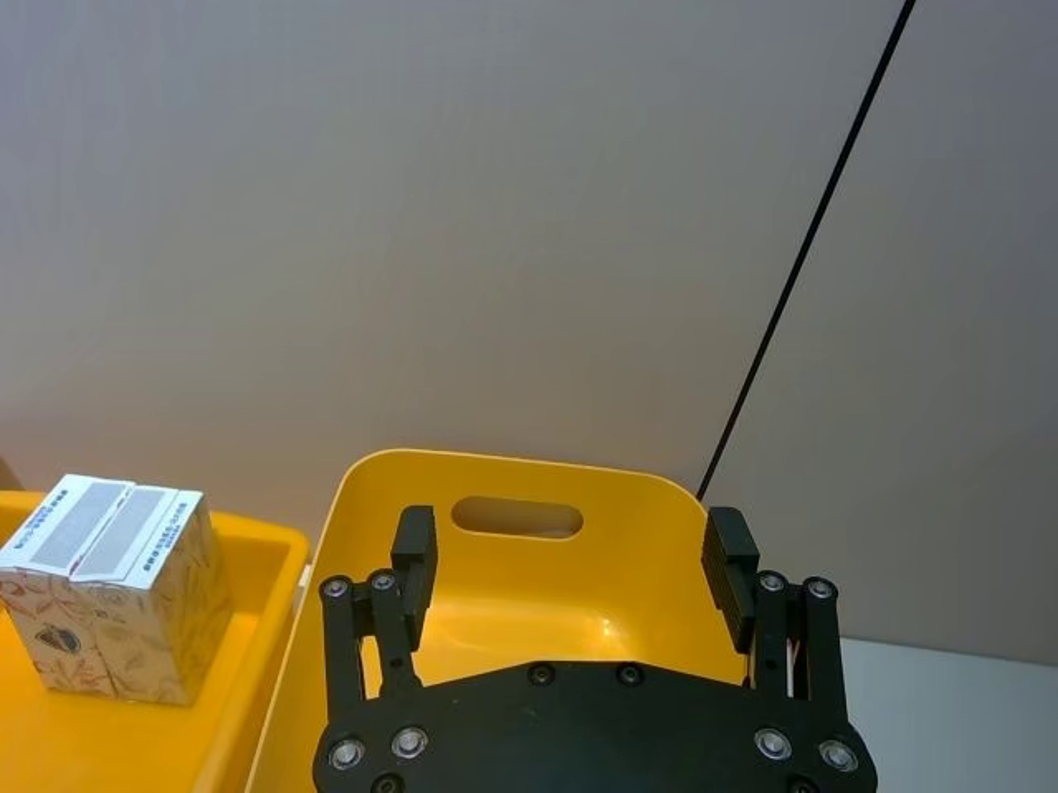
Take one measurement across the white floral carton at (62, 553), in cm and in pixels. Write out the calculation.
Real size ≈ 11.0 cm
Edge pixels: (52, 688), (69, 474)
Size in pixels = √((69 - 52)² + (688 - 474)²) = 215 px
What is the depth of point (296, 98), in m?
0.27
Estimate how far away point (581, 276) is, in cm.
31.6
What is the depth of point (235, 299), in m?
0.33
